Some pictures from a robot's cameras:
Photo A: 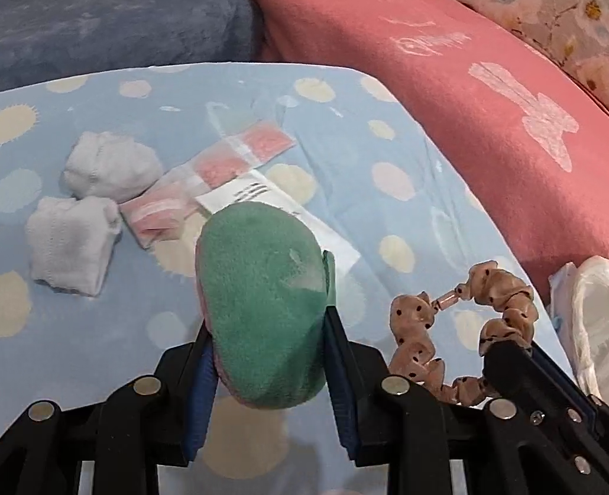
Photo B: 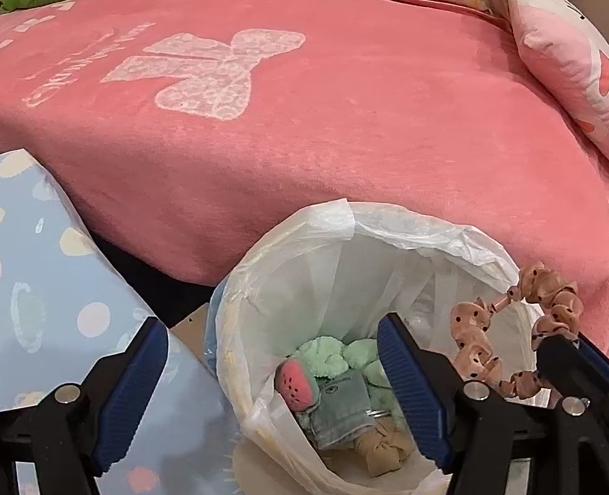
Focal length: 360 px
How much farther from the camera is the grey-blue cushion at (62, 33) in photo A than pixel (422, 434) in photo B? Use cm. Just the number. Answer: 28.6
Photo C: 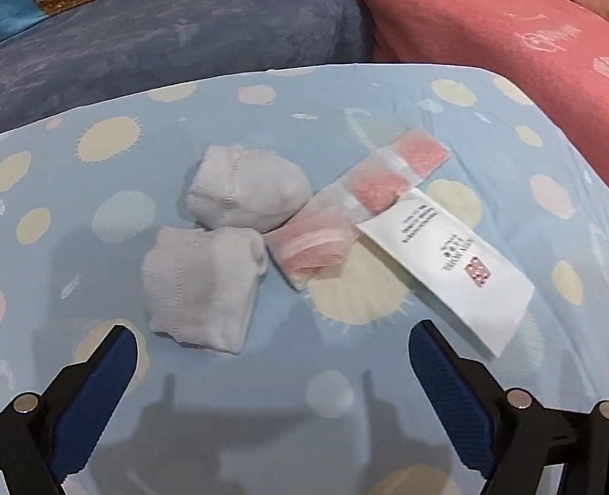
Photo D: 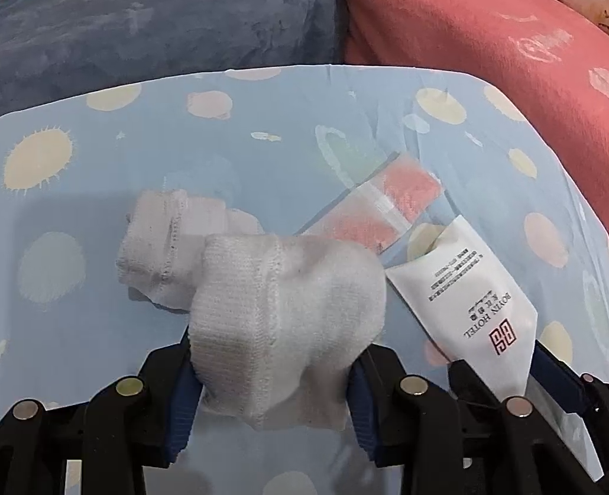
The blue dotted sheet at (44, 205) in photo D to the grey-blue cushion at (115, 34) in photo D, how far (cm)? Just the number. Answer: 25.8
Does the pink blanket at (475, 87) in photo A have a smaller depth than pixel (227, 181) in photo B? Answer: no
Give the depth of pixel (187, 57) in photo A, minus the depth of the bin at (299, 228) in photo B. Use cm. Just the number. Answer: 25.1
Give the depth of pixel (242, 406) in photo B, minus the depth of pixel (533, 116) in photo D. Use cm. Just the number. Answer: -14.2
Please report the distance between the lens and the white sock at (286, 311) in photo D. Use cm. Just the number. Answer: 9.0
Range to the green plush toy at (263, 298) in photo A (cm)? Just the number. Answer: 10.3
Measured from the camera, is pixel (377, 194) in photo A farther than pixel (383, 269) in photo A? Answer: yes
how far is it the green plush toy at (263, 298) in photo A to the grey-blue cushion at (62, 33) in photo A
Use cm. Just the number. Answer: 52.7
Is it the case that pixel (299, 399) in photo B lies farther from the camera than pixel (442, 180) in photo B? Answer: yes
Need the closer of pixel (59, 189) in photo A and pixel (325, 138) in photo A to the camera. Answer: pixel (59, 189) in photo A
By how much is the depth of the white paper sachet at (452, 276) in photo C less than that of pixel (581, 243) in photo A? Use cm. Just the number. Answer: 20.2
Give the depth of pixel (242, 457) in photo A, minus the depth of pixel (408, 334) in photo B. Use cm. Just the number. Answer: 7.5
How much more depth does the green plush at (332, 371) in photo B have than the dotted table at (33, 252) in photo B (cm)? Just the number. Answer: 15.1
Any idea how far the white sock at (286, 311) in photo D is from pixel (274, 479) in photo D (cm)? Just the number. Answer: 10.0
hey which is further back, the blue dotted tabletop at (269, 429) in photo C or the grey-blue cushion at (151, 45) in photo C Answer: grey-blue cushion
